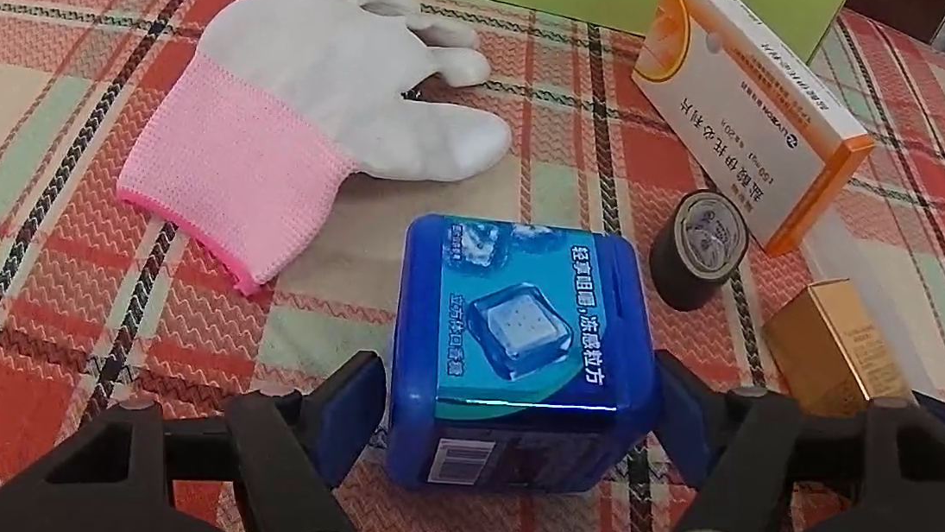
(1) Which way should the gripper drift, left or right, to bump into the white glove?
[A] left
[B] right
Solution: [A] left
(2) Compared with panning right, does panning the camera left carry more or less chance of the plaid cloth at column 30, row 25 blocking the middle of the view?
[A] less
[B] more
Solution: [B] more
